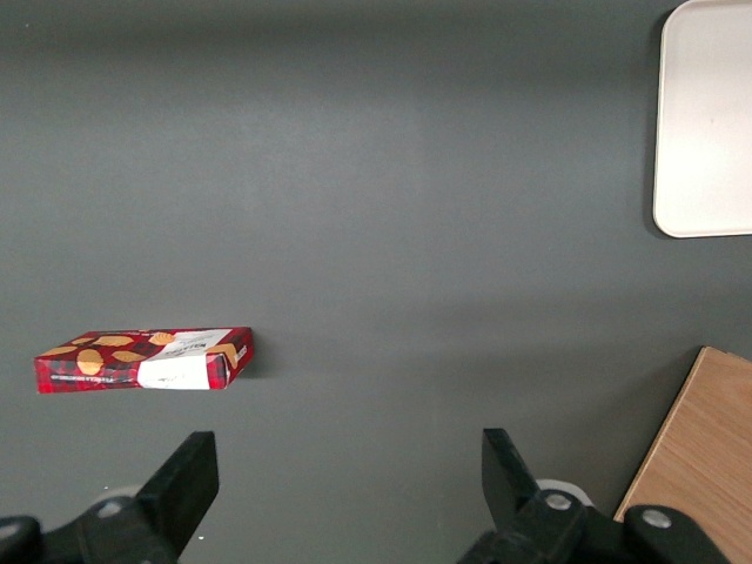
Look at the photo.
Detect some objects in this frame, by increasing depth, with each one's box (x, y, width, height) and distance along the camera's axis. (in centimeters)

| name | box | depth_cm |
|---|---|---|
| red cookie box | [34, 327, 220, 67] | 47.2 |
| white tray | [653, 0, 99, 237] | 54.3 |

